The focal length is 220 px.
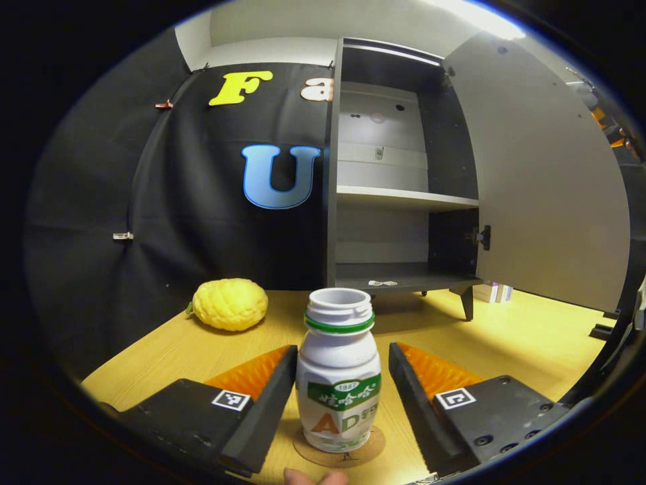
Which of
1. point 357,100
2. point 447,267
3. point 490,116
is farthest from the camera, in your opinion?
point 357,100

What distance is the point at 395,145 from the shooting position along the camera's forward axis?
25.41 inches

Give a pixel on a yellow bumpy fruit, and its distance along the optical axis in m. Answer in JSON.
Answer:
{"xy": [230, 304], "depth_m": 0.415}

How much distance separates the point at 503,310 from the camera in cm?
43.9

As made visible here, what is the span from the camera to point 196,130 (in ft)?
2.319

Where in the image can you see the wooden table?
[517,337]

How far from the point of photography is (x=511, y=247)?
0.977 feet

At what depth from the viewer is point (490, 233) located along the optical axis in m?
0.360

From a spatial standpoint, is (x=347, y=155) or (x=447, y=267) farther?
(x=347, y=155)

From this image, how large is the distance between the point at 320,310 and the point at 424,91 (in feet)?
3.066

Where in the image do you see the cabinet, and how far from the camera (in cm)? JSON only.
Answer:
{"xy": [384, 195], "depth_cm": 36.8}

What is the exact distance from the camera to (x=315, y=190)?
0.788 metres

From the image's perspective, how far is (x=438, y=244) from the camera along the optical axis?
588 mm

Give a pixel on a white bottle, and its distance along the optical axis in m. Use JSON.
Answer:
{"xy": [338, 377], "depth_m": 0.093}

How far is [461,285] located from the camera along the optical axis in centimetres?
38.0

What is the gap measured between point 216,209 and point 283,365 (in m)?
0.777

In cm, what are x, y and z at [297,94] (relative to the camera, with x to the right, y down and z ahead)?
(-13.8, -78.5, 78.2)

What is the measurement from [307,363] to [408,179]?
699 mm

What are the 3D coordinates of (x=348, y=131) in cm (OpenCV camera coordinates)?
(7.9, -42.4, 63.4)

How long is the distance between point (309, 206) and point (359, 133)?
353 mm

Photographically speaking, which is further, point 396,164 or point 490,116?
point 396,164

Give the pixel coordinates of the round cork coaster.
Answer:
(317, 457)
